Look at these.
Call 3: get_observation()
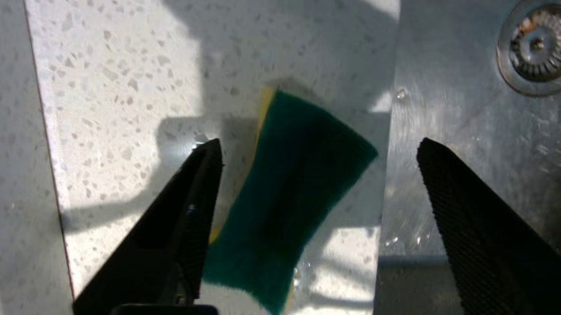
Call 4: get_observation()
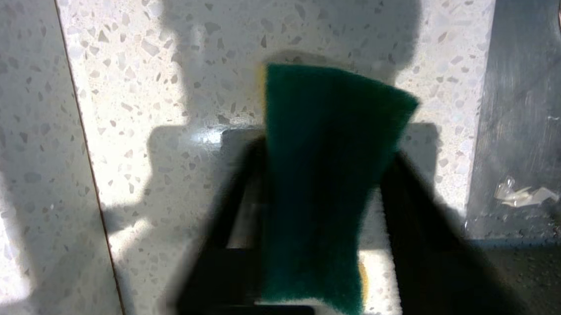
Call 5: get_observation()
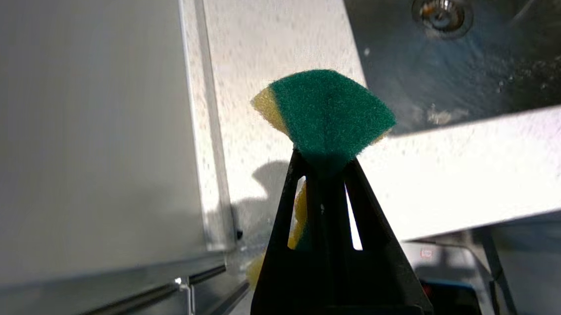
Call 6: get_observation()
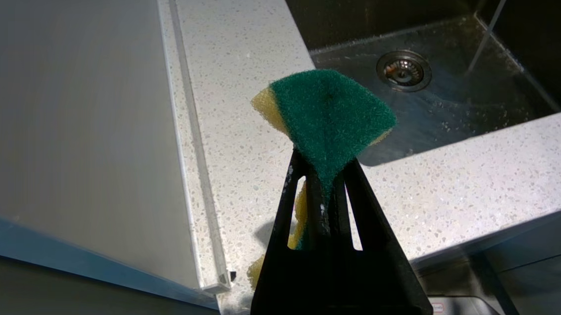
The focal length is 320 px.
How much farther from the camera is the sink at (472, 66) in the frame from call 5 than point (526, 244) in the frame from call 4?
0.195 m.
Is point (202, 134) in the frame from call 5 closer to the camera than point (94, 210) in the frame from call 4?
No.
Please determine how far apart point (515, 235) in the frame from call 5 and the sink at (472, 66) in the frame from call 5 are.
0.595 m.
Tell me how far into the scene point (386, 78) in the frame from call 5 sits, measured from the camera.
0.550 m.
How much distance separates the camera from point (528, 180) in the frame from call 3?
0.386 m.
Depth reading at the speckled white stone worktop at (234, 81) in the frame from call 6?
0.358 m.
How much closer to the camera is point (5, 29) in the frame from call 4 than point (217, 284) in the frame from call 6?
0.154 m.
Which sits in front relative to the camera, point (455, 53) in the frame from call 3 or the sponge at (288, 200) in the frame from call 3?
The sponge at (288, 200) in the frame from call 3.
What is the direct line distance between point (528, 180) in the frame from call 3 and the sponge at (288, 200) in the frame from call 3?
0.404 m.
